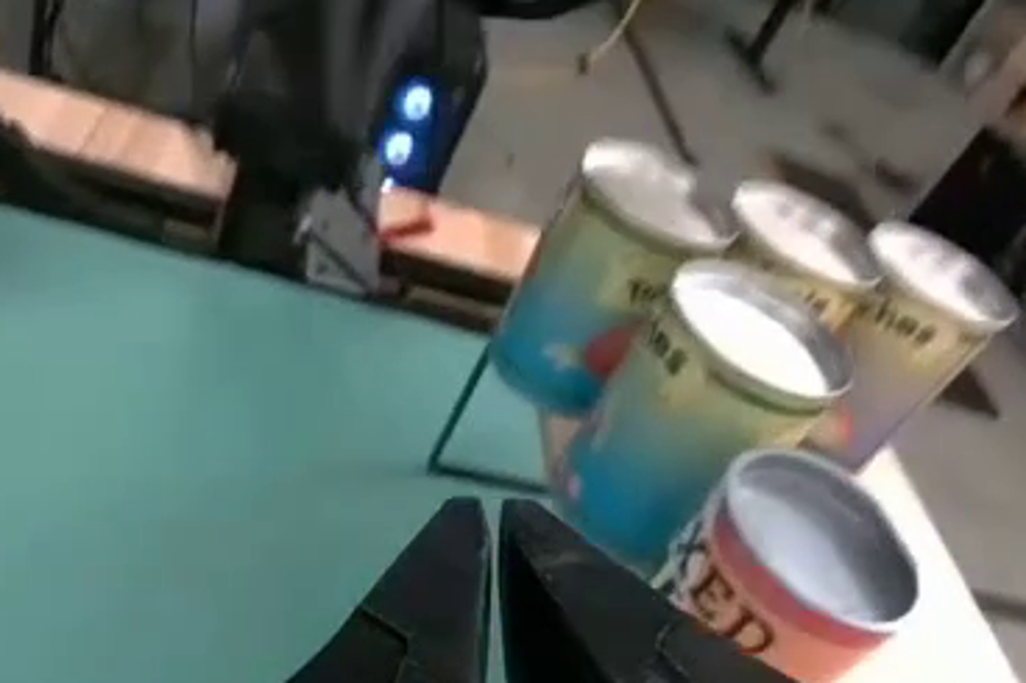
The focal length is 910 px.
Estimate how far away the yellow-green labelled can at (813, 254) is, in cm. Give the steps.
Actual size ≈ 6.4 cm
Opposite edges: (733, 197), (867, 293)
Apparent size = √((867 - 733)² + (293 - 197)²) = 165 px
Distance from the camera = focal length · actual size / apparent size = 910 · 6.4 / 165 = 35.3 cm
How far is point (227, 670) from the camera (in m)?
0.414
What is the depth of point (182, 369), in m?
0.538
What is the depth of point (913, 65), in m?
4.926
